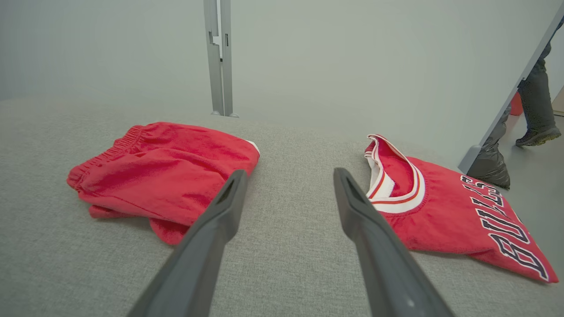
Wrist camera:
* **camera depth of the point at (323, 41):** 66.6 cm
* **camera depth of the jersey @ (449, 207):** 25.7 cm
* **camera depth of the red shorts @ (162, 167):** 23.2 cm
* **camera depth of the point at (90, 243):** 19.7 cm
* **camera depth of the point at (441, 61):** 67.0 cm
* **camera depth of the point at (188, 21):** 66.1 cm
